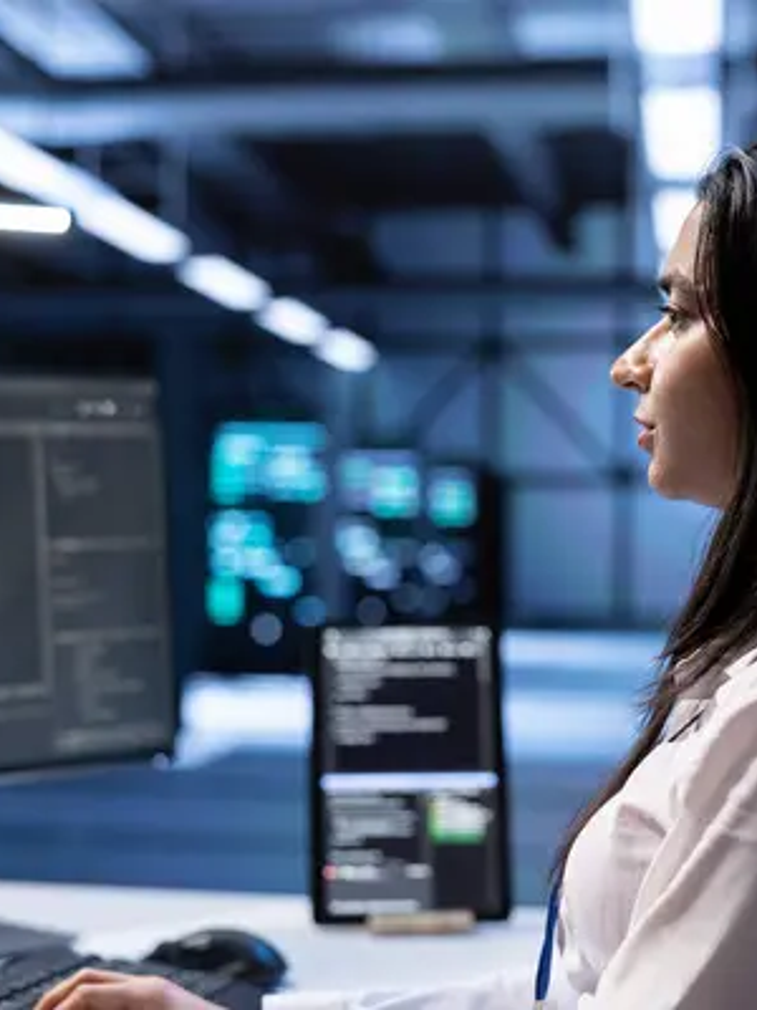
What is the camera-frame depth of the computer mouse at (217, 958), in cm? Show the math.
Edge pixels: (160, 942), (285, 977)
Real span across the view ≈ 14.4 cm
Apparent span = √((285 − 160)² + (977 − 942)²) = 130 px
Focal length ≈ 1500 px
Distance = focal length × real span / apparent span = 1500 × 14.4 / 130 = 166.2 cm
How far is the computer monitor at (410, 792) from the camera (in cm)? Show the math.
Edge pixels: (410, 625), (410, 912)
Real span across the view ≈ 36.4 cm
Apparent span = 912 − 625 = 287 px
Distance = focal length × real span / apparent span = 1500 × 36.4 / 287 = 190.2 cm
